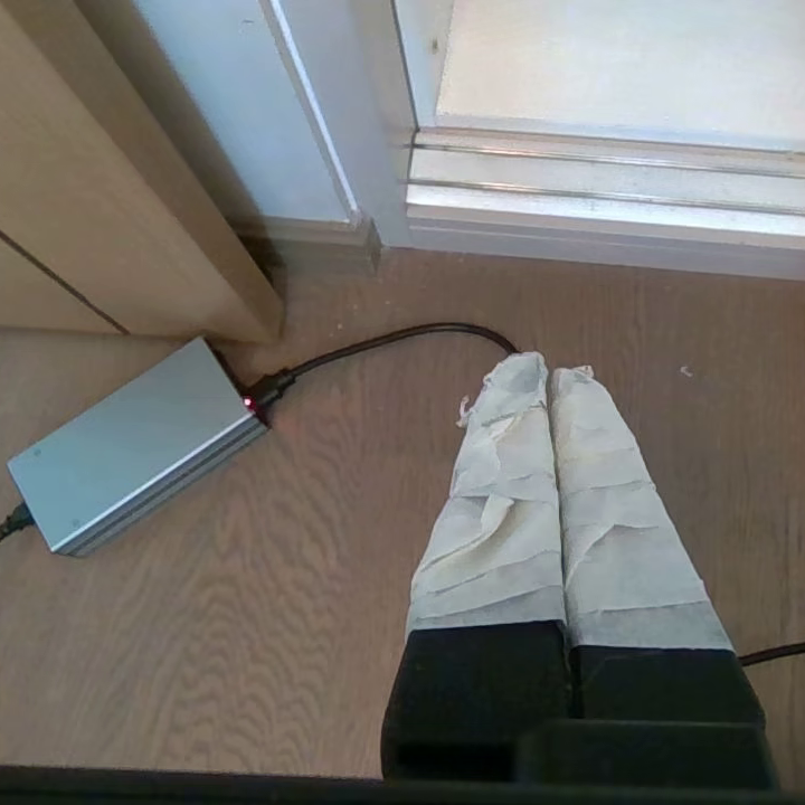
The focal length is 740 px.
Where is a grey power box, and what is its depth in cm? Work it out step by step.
Pixel: (144, 443)
Edges: (34, 516), (235, 385)
Apparent span = sqrt((235 - 34)^2 + (516 - 385)^2) = 240 px
Physical span ≈ 21.0 cm
Depth = focal length * physical span / apparent span = 740 * 21.0 / 240 = 64.8 cm
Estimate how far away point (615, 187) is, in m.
0.708
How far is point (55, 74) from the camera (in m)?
0.366
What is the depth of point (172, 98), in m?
0.555
